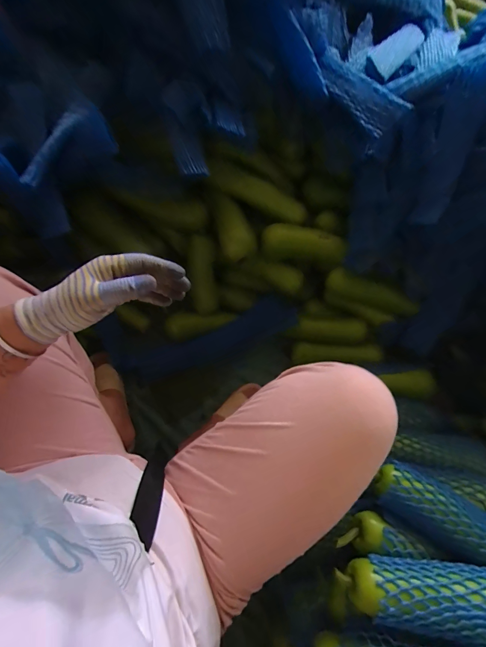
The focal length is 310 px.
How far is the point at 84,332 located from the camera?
677 millimetres

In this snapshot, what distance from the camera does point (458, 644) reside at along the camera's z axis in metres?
0.360

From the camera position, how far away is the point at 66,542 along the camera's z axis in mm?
219

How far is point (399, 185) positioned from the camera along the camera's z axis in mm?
553

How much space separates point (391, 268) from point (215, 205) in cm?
37.8

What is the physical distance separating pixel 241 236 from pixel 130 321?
31.1cm

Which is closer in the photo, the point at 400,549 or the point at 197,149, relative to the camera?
the point at 400,549

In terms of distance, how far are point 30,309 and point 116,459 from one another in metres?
0.202

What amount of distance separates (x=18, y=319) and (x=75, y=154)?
310 millimetres

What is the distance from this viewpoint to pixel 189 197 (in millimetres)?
631

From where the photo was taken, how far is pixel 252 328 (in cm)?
73.9

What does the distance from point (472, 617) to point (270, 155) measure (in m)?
0.792

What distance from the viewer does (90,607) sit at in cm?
19.3

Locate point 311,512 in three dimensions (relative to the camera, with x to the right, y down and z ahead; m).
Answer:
(0.083, 0.230, 0.379)

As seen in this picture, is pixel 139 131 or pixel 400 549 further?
pixel 139 131

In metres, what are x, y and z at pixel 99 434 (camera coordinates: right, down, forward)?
(-0.212, 0.164, 0.459)

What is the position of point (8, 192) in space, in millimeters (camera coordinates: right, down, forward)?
(-410, -229, 544)

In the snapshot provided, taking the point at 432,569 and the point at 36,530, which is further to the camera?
the point at 432,569

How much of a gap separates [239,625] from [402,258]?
808 millimetres

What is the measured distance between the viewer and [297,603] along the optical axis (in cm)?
50.1

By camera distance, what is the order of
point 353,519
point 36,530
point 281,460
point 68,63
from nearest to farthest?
point 36,530
point 281,460
point 353,519
point 68,63

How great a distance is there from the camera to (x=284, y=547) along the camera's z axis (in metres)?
0.383

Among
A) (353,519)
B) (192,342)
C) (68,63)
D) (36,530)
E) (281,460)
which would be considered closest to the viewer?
(36,530)
